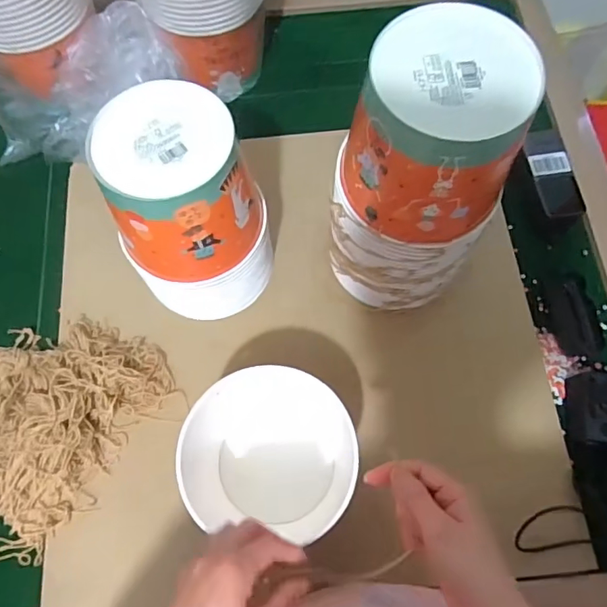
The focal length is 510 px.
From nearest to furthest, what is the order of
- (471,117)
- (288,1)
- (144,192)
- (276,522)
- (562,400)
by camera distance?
(471,117)
(144,192)
(276,522)
(562,400)
(288,1)

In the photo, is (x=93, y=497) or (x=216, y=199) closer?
(x=216, y=199)

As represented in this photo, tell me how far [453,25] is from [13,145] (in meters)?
0.622

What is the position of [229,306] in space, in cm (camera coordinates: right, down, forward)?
(-9.1, 0.3, 61.6)

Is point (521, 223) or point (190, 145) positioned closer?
point (190, 145)

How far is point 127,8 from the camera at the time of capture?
0.683 meters

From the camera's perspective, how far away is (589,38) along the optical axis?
1.134 metres

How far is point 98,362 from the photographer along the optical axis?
0.590 meters

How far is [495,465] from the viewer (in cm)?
59.3

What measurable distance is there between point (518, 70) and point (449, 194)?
10.3 centimetres

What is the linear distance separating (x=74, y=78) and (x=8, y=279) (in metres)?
0.282

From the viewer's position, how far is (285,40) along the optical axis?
836 mm

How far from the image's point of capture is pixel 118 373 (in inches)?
22.87

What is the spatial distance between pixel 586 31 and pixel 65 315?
3.978 feet

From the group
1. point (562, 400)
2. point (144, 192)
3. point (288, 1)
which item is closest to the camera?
point (144, 192)

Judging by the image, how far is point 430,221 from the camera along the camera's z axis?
0.456 meters

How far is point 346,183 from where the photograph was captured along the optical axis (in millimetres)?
492

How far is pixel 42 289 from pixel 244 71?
1.398ft

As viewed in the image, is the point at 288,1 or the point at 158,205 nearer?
the point at 158,205

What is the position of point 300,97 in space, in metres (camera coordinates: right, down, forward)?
(-0.006, -0.353, 0.874)

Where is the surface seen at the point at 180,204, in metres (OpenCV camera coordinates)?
(-0.105, -0.085, 0.434)

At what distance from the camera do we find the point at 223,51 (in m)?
0.707

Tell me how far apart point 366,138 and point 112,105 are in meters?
0.238
